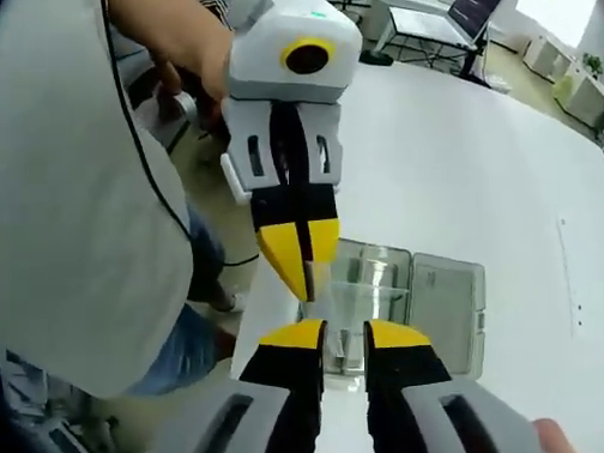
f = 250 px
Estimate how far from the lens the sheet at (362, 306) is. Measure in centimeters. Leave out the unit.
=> 30.9
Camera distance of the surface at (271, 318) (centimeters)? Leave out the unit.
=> 31.0
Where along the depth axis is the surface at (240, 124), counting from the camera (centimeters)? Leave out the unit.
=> 14.1
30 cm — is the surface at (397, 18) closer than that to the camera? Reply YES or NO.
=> NO.
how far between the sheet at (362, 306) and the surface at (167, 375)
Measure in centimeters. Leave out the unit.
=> 31.2
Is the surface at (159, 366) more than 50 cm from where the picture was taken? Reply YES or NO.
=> NO.
